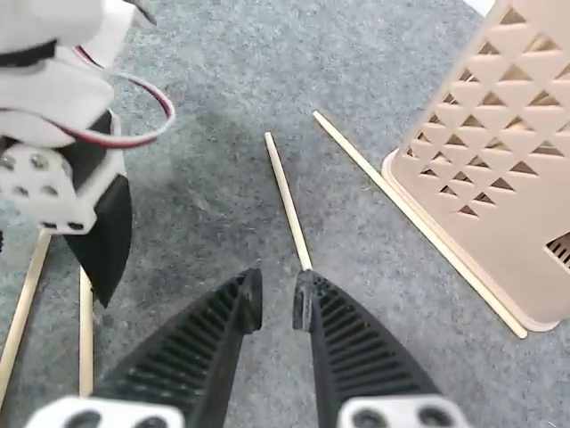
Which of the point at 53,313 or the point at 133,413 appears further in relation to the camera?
the point at 53,313

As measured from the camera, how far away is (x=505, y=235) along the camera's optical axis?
216 millimetres

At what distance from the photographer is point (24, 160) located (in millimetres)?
123

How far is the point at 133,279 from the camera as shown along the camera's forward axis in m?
0.217

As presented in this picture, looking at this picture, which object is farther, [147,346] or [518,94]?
[518,94]

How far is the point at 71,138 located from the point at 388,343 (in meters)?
0.110

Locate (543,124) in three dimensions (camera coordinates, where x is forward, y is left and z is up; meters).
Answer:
(0.166, -0.102, 0.037)

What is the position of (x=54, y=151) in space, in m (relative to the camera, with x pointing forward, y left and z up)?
(0.125, 0.075, 0.020)

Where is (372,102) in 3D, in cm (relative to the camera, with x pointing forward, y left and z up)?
(29.9, -5.8, 8.3)

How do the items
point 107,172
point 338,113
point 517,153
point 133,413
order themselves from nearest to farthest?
point 133,413
point 107,172
point 517,153
point 338,113

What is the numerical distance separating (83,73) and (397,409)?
128 mm

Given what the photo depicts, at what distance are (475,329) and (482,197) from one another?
8.0 centimetres

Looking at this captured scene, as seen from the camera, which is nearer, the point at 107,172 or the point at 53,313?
the point at 107,172

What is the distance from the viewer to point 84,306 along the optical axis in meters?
0.208

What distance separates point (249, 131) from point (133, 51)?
0.101m

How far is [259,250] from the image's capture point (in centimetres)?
23.6

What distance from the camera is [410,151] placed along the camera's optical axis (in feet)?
0.798

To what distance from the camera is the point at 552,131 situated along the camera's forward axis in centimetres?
16.5

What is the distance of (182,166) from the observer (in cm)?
25.1

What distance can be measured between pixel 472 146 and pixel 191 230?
15.8 cm

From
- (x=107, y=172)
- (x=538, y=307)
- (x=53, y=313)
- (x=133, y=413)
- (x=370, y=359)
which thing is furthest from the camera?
(x=538, y=307)

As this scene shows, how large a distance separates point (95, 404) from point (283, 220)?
7.03 inches

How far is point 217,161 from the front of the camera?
0.256 m
